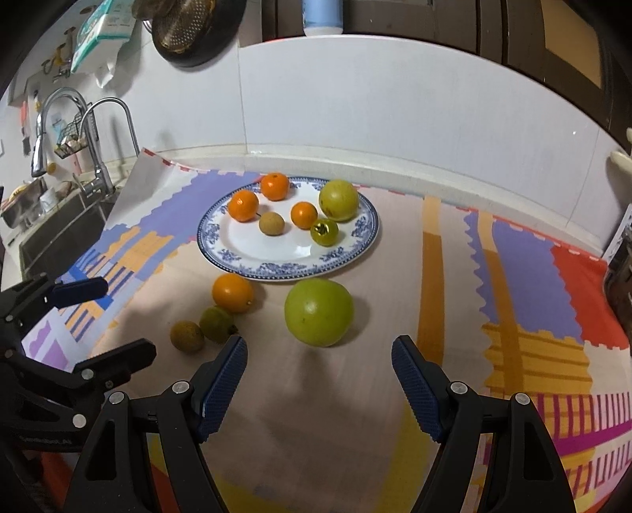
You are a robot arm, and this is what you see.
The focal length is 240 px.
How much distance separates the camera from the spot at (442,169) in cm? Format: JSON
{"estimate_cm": 30}
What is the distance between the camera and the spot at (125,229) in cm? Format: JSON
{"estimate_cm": 31}
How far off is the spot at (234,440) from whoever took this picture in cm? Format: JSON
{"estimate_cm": 12}
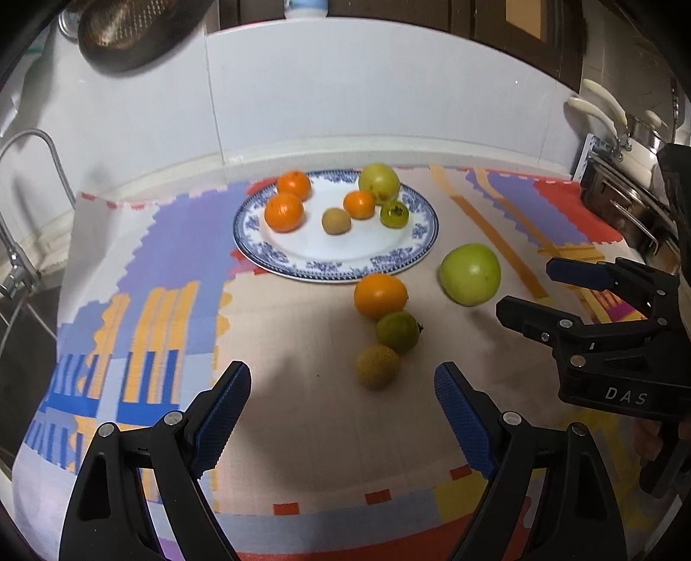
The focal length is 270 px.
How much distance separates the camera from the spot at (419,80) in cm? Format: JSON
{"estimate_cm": 27}
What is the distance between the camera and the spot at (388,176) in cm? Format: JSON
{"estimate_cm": 27}
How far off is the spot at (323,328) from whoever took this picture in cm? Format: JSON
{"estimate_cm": 19}
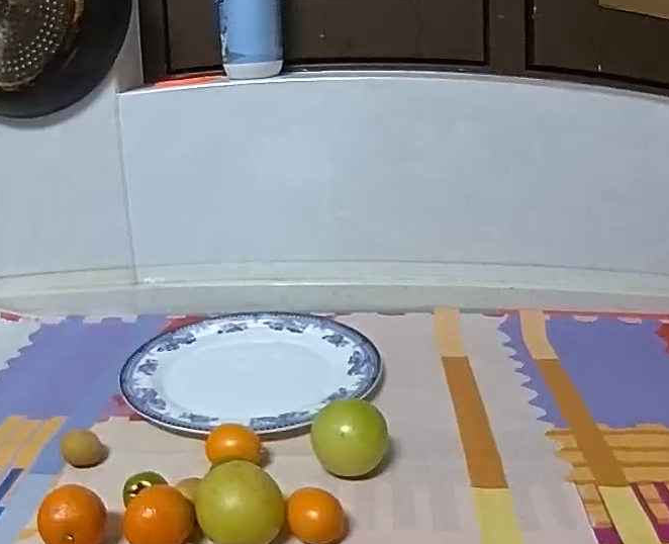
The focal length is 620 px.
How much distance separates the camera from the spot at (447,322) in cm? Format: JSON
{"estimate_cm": 61}
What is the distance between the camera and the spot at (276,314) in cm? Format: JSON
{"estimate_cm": 62}
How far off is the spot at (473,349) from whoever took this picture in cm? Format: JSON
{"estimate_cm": 57}
